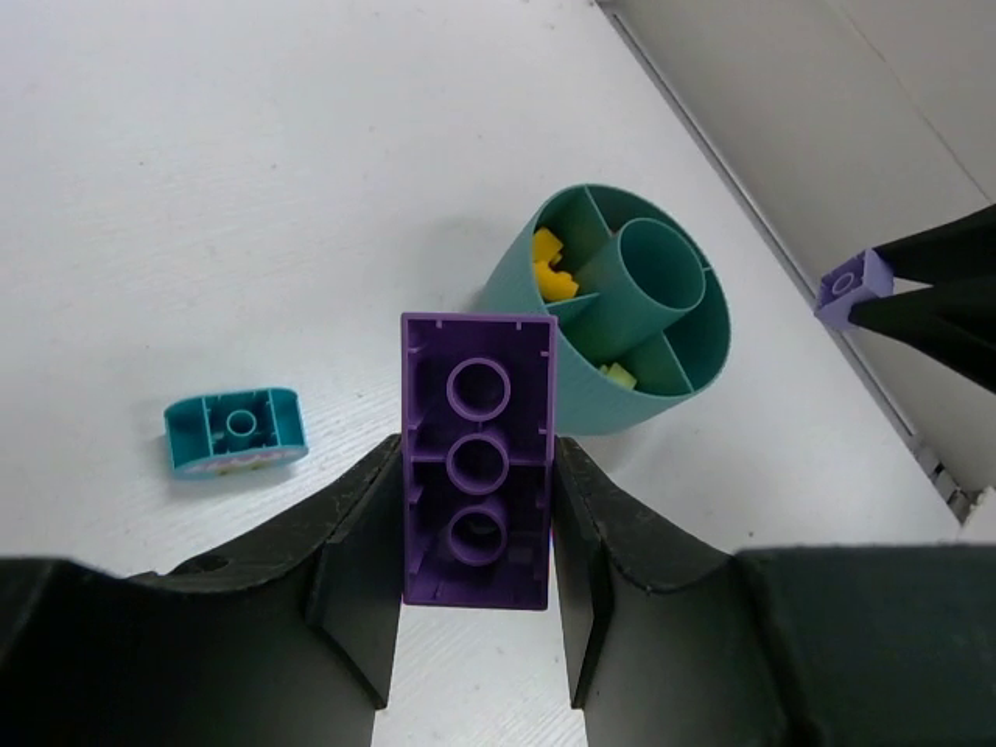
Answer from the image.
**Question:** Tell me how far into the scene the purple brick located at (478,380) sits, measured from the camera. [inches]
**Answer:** About 5.1 in.

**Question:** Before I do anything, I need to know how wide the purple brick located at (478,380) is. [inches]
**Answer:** Probably around 1.2 in.

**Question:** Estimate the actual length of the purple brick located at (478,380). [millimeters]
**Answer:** I'd guess 62 mm.

